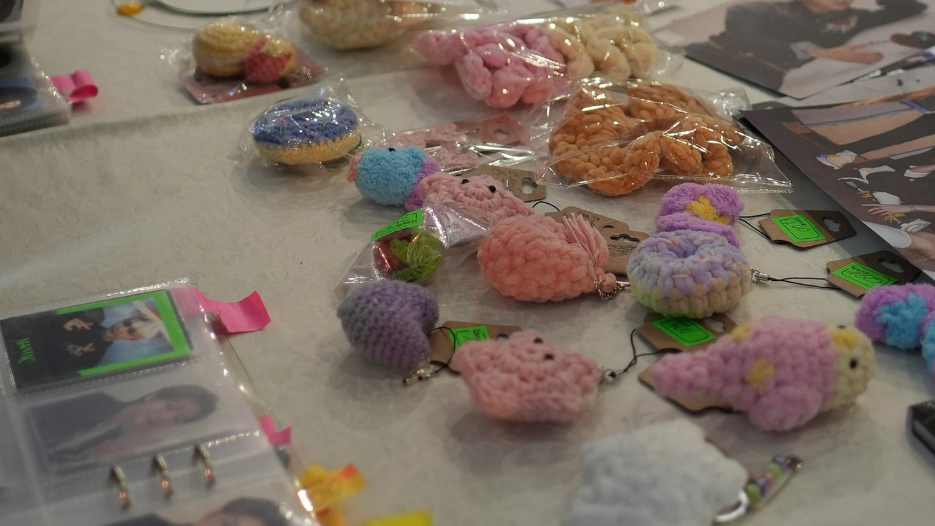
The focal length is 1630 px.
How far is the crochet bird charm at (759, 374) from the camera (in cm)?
81.2
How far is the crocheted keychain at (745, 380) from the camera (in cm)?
81.2
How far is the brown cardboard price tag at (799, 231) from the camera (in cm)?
92.5
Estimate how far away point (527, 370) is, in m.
0.804
